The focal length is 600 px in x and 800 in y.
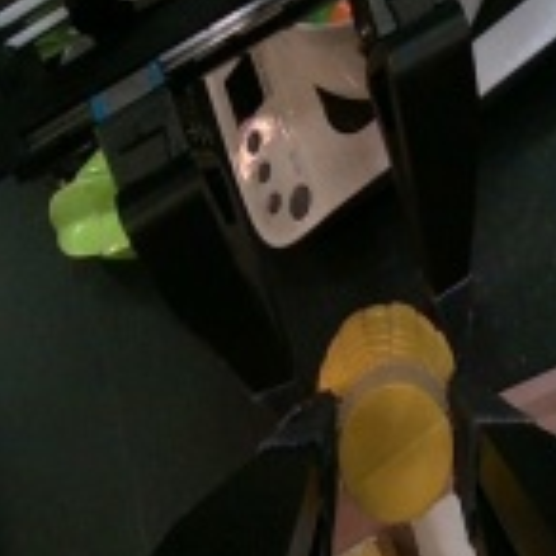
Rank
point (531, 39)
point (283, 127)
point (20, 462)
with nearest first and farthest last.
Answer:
point (531, 39)
point (283, 127)
point (20, 462)

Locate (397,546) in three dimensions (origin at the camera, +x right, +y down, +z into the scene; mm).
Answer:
(55, 93, 266)

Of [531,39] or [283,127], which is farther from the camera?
[283,127]

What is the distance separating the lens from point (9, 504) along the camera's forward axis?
1.294 feet

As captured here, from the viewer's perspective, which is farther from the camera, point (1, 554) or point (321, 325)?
point (1, 554)

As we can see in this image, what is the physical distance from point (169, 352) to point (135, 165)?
22.2 cm

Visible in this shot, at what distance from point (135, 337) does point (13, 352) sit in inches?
4.06

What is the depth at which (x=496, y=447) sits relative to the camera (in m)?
0.101

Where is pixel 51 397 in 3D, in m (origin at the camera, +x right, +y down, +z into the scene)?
(-0.143, 0.058, 0.400)

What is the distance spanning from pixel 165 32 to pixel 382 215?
0.611 feet

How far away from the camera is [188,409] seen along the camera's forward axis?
34.7cm

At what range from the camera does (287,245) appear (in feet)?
1.026

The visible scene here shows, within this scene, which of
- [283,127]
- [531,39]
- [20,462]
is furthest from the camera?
[20,462]

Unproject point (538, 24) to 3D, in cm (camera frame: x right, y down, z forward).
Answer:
(11.6, -8.5, 26.1)

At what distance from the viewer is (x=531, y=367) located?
10.27 inches

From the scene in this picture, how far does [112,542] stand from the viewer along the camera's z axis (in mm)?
350

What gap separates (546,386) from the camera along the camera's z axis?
0.250 metres

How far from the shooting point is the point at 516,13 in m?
0.267

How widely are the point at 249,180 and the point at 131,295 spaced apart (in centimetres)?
10.6

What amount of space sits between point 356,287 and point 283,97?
0.085 m

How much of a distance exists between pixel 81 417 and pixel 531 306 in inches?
10.67

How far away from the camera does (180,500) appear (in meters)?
0.335

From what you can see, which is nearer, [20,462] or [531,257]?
[531,257]
